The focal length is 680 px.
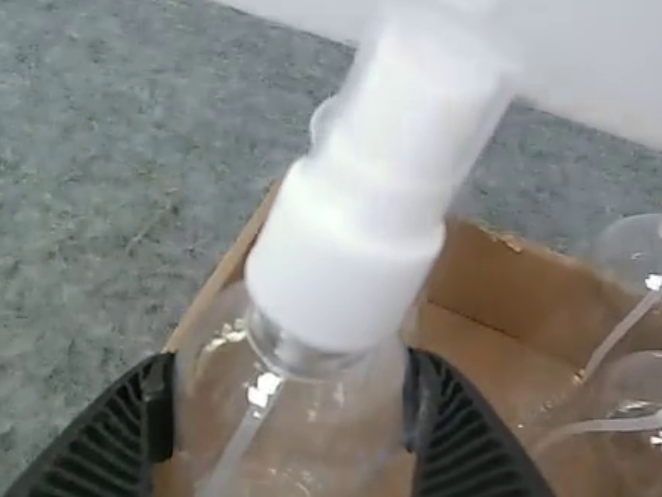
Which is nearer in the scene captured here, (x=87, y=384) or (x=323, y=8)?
(x=87, y=384)

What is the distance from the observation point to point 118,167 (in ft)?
1.003

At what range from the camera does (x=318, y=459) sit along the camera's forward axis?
0.129m

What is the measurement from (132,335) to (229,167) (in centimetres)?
9.5

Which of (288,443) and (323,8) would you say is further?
(323,8)

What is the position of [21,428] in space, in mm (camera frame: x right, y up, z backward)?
(-102, -59, -226)

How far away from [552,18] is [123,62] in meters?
0.237

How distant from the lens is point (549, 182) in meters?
0.367

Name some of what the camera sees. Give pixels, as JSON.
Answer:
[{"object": "clear bottle", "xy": [277, 478]}]

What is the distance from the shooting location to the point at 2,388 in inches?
9.19

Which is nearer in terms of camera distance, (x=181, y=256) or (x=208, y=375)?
(x=208, y=375)

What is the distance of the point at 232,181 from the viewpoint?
31.0cm

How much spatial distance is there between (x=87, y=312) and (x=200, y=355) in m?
0.152

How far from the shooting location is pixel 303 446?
12.7 cm

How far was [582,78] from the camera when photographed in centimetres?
40.5

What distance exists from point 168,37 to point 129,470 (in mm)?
307

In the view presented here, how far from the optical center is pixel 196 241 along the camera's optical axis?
0.290 m

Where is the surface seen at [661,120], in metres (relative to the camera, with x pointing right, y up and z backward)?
(0.197, 0.077, -0.412)
